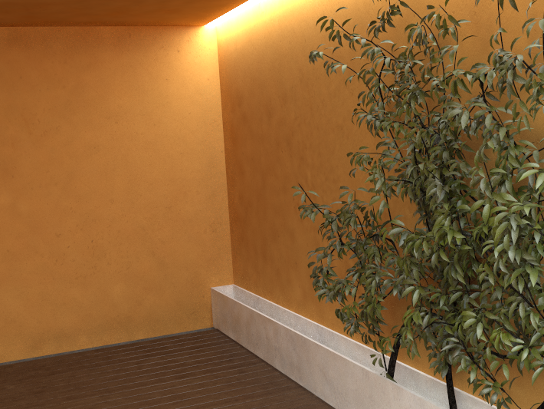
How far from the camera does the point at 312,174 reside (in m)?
5.15

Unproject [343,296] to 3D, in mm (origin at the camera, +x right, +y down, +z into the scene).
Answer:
(418, 540, 4060)

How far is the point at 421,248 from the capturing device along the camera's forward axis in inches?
125

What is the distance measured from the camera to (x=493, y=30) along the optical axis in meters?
3.33

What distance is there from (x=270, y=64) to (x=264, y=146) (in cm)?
71

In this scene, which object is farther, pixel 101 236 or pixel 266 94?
pixel 101 236

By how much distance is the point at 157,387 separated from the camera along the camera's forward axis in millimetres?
5202

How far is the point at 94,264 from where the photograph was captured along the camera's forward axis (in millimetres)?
6325

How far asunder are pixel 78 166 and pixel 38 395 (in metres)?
2.10

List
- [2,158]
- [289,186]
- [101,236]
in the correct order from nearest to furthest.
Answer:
[289,186], [2,158], [101,236]

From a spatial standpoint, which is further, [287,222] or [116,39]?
[116,39]

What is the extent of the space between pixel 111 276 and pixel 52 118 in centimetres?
158

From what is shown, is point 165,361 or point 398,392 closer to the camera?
point 398,392

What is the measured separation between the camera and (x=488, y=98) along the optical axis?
11.2 feet

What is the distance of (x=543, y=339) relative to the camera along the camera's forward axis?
3.26 meters

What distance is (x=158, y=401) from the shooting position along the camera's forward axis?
491 cm

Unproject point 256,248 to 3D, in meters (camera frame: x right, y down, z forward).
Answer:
(-0.15, 0.40, 6.29)

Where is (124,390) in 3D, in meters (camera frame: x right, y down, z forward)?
(-1.13, 1.41, 5.17)

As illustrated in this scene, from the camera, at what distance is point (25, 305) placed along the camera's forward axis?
609cm

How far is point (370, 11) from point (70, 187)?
3323 mm

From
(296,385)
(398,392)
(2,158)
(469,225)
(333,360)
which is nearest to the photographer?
(469,225)

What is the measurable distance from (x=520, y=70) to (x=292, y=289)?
327 centimetres

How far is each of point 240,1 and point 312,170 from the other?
162 cm
